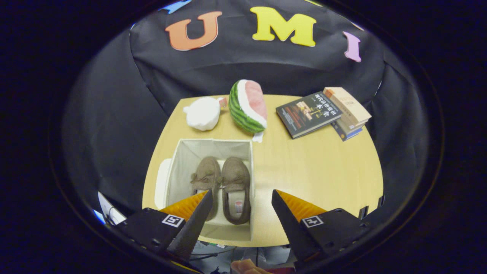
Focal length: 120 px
Can I get the width of the watermelon-slice plush at (247, 107) (cm)?
13.4
Determine whether the dark book at (312, 111) or the brown fuzzy shoe at (205, 176) is closer to the camera.
brown fuzzy shoe
Distance of the storage box at (193, 148) from the lens (cm)?
33.3
What's the as-the-crow-flies distance from the watermelon-slice plush at (247, 107) to the dark book at (312, 111) (cm)?
28.0
